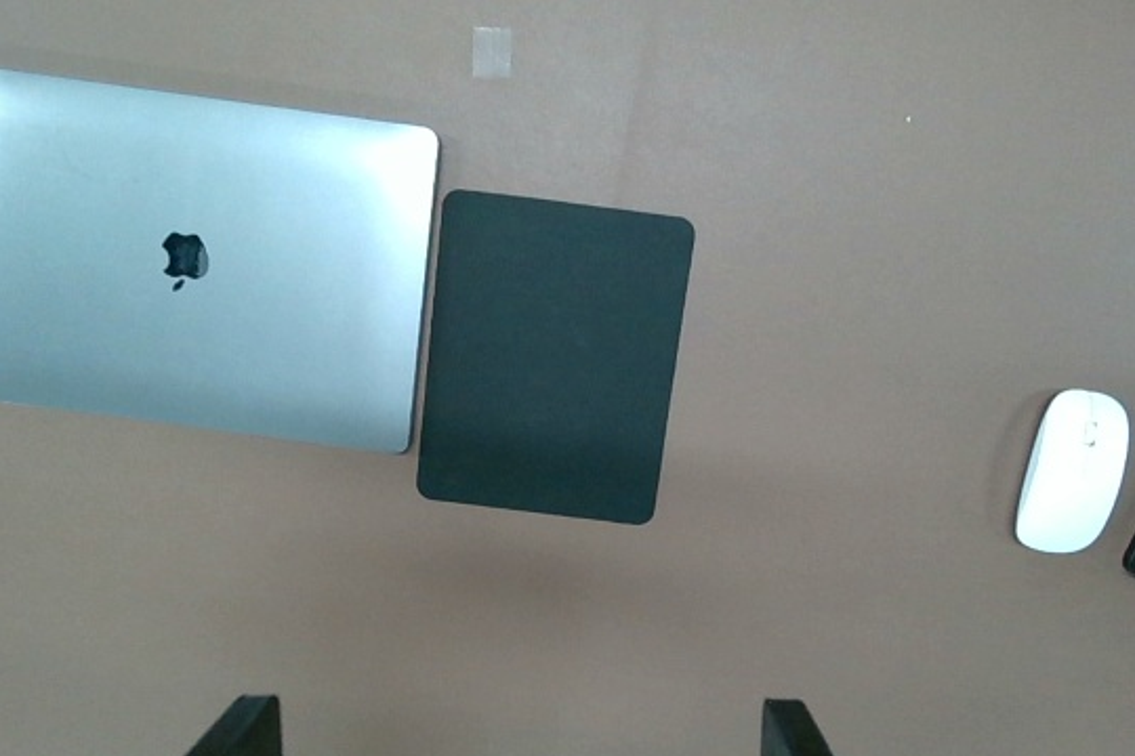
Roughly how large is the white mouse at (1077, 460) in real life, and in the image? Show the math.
True span ≈ 10.8 cm
Edge pixels: (1055, 550), (1094, 393)
Span in pixels = √((1094 − 1055)² + (550 − 393)²) = 162 px
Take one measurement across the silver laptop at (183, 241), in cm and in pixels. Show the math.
True span ≈ 20.7 cm
Edge pixels: (160, 419), (203, 99)
Span in pixels = √((203 − 160)² + (419 − 99)²) = 323 px
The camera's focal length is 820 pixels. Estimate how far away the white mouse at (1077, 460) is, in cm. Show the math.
Depth = focal length × true span ÷ span in pixels = 820 × 10.8 ÷ 162 = 54.7 cm
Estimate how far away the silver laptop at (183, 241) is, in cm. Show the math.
Depth = focal length × true span ÷ span in pixels = 820 × 20.7 ÷ 323 = 52.6 cm
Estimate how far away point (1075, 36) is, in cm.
49.9
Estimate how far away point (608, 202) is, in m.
0.520
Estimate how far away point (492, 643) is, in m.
0.577
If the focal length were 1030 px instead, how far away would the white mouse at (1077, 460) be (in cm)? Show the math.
Depth = focal length × true span ÷ span in pixels = 1030 × 10.8 ÷ 162 = 68.7 cm
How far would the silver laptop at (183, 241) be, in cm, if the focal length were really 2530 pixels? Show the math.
Depth = focal length × true span ÷ span in pixels = 2530 × 20.7 ÷ 323 = 162.1 cm
